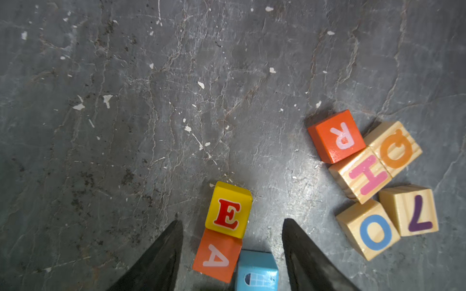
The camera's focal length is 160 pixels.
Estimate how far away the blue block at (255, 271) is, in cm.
11.3
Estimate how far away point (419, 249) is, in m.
0.133
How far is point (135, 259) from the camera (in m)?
0.131
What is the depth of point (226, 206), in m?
0.110
